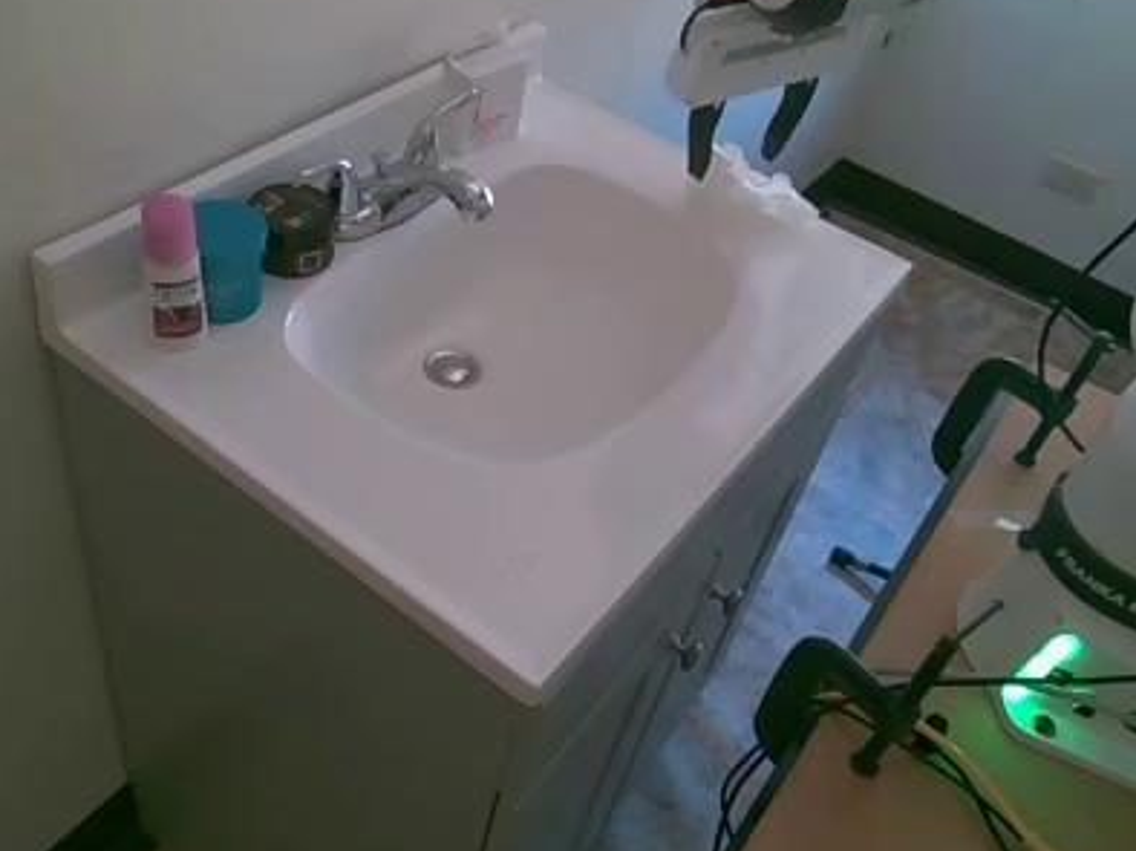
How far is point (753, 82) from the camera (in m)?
0.99
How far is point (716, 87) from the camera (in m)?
0.97
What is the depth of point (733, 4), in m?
0.93
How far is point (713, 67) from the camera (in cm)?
95.3
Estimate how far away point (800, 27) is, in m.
0.80
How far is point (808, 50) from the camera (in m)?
1.00
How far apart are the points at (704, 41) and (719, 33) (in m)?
0.01
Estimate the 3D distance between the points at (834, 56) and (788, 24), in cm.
24.0
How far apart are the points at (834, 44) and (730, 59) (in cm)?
11.8
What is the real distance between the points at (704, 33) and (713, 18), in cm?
1.4
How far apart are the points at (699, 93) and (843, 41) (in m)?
0.16
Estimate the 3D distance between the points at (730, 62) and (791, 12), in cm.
16.7
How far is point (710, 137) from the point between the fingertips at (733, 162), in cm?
7.2
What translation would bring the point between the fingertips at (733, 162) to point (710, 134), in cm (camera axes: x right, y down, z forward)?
-3.5, -1.4, -6.5
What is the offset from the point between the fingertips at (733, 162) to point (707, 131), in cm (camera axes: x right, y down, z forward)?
-3.8, -1.6, -7.0
